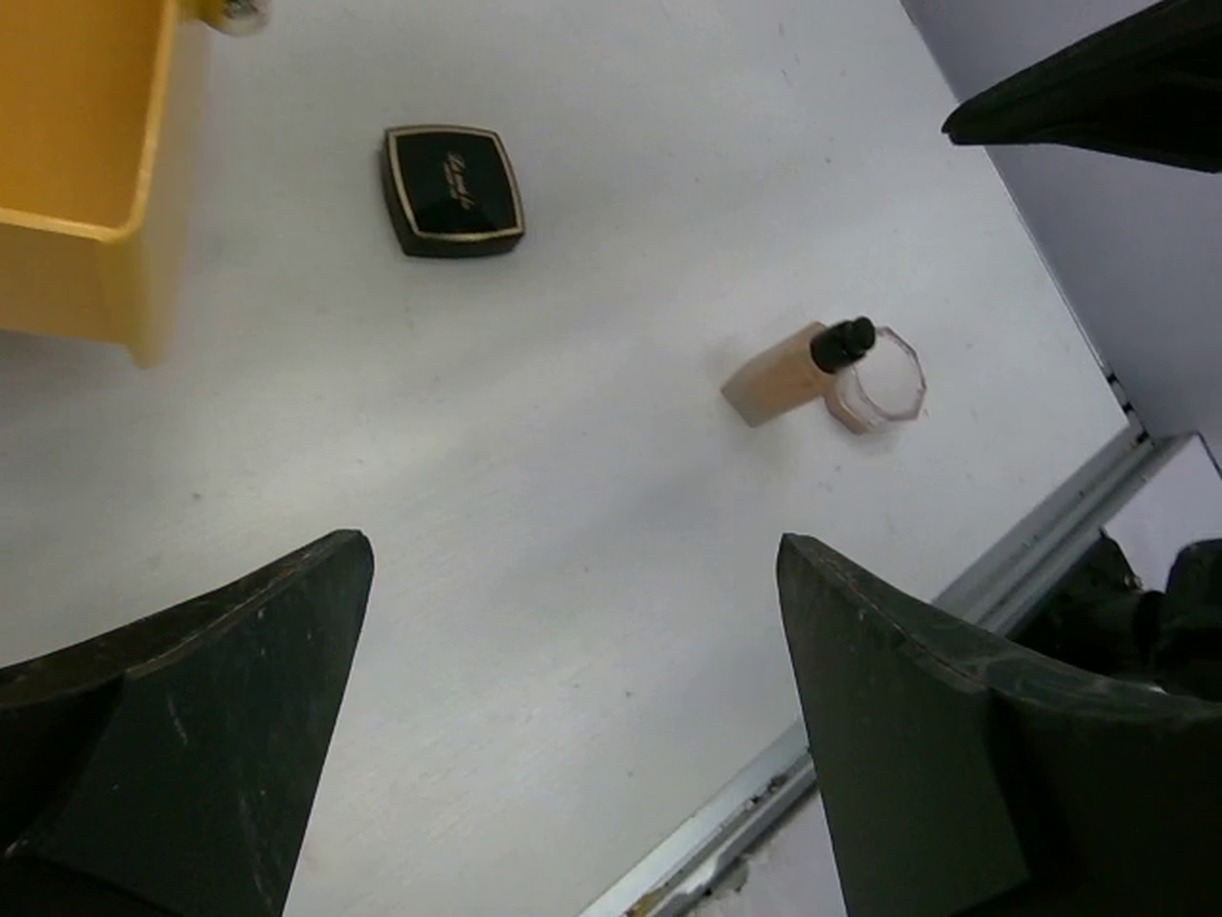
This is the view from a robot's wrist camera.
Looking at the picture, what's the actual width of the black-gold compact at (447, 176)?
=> roughly 69 millimetres
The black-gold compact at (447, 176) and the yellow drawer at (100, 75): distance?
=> roughly 157 millimetres
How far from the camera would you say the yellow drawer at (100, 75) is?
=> roughly 334 millimetres
